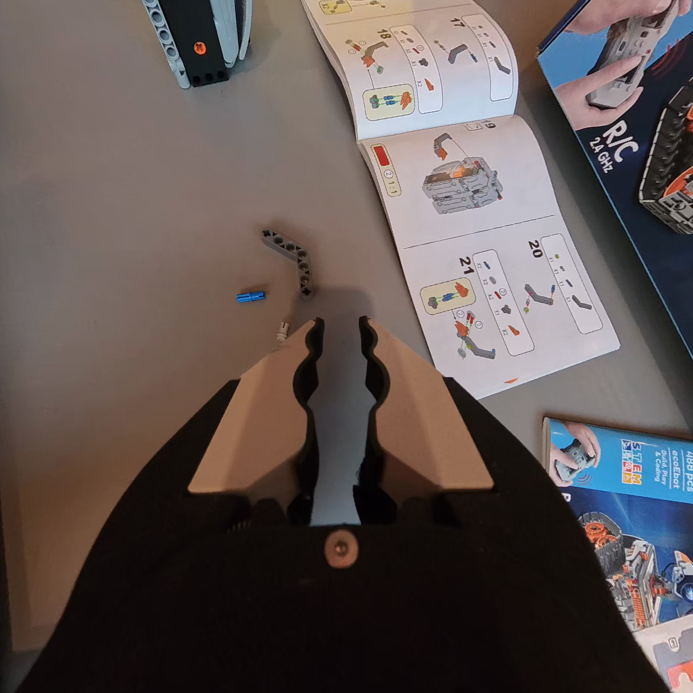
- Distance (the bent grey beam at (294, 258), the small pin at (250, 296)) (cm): 3.5
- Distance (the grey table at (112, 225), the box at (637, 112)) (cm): 31.3
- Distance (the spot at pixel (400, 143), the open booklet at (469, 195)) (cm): 5.8
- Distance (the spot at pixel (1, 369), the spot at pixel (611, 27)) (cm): 38.9
